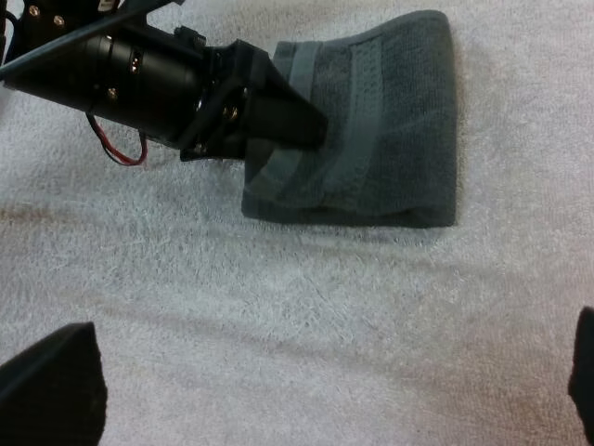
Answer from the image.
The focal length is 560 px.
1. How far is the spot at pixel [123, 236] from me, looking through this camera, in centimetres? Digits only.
45.4
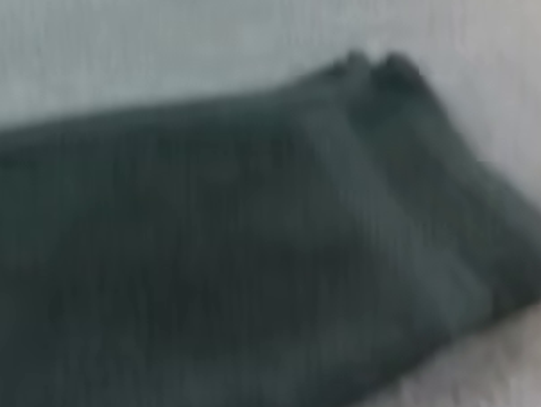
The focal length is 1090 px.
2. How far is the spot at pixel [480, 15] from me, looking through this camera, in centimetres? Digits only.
54.7
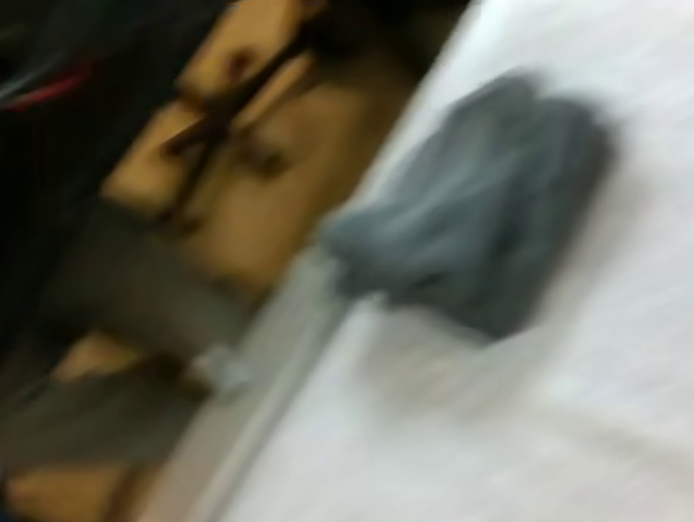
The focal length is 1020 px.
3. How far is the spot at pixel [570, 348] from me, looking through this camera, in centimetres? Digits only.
57.4
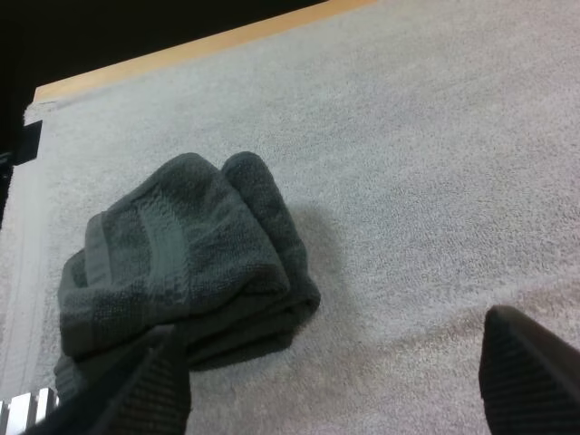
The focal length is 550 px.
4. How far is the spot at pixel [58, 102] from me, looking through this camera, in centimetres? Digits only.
61.5
